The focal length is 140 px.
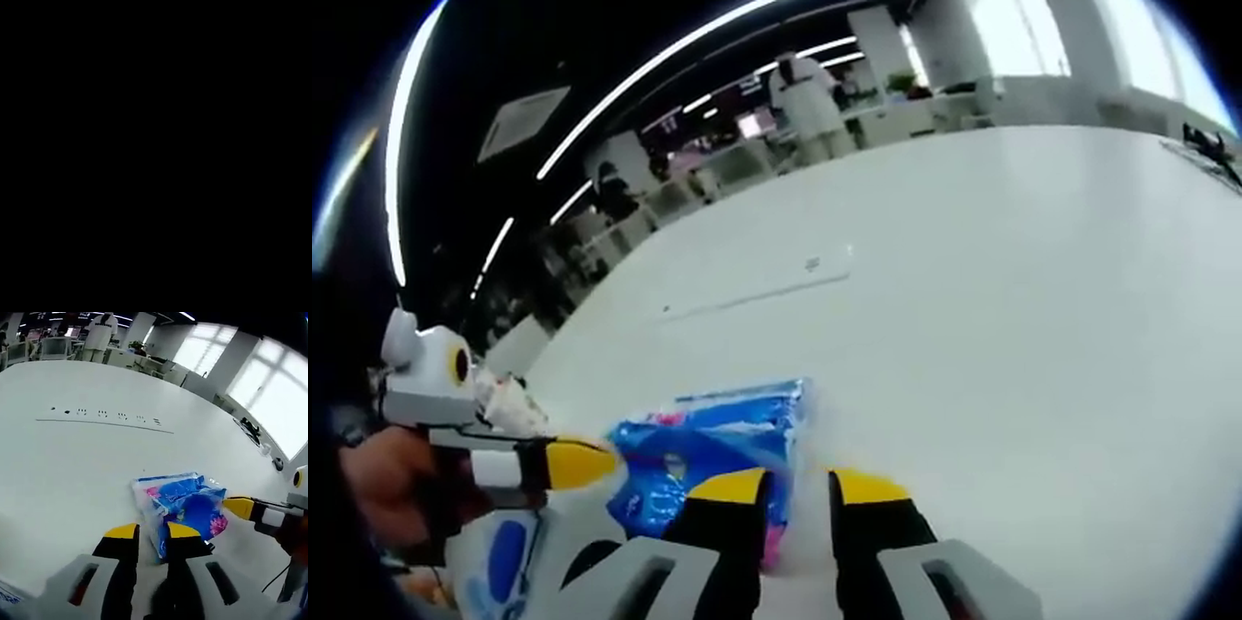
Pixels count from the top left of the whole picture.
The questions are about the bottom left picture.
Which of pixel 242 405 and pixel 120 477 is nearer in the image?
pixel 120 477

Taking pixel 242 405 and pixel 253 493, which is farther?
pixel 242 405

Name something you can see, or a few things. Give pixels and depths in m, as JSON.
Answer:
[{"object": "blue bag", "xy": [183, 508], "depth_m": 0.154}, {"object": "white desk", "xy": [71, 460], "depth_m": 0.155}]

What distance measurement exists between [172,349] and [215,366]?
2.020 meters

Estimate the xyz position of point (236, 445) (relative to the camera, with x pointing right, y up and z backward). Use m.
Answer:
(0.367, 0.092, -0.519)

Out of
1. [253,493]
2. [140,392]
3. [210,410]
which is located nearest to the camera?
[253,493]

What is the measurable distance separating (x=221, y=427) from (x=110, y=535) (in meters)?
0.655

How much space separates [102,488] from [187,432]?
0.898 ft

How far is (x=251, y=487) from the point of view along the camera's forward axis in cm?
33.5

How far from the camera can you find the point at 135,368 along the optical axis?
2378mm

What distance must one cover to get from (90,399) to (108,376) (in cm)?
24.3

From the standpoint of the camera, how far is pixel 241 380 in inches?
67.81

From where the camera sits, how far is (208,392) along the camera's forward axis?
1320 millimetres

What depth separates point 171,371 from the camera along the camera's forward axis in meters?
2.405

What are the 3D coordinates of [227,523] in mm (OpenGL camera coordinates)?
(108, -85, -167)

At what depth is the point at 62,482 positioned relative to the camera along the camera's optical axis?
0.132m

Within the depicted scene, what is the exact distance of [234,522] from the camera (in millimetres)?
211

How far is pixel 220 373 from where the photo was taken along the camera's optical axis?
1.992 m
